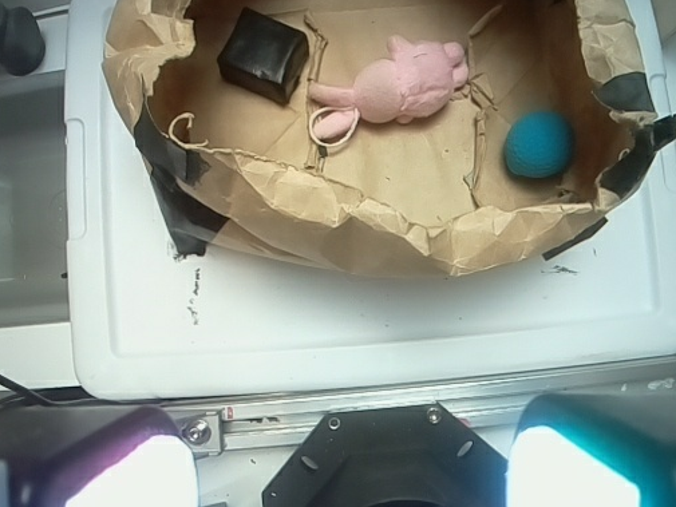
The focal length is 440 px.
Operator: How far is it from the spot at (612, 96) over to the spot at (641, 4) in centimetres? Return JSON.
Robot: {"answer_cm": 18.9}
Operator: Which is the more distant of the spot at (145, 32) and the spot at (366, 313)? Return JSON.
Robot: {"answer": "spot at (366, 313)"}
Operator: What is the distance between the camera and the spot at (224, 115) in centimetres? Return JSON.
Robot: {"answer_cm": 30.1}
Operator: Need to know the nearer one: the spot at (612, 96) or the spot at (414, 316). Return JSON.
Robot: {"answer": "spot at (612, 96)"}
Operator: Checking: how far is the spot at (224, 115) from the spot at (366, 313) in centimetres? Return JSON.
Robot: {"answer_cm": 16.3}
Operator: Estimate depth: the spot at (641, 4). Use centimetres. Return JSON.
Robot: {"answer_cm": 30.7}
Operator: What's the as-the-crow-flies distance from the spot at (145, 32) to the spot at (414, 316) in centimetres? Return JSON.
Robot: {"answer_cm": 21.7}
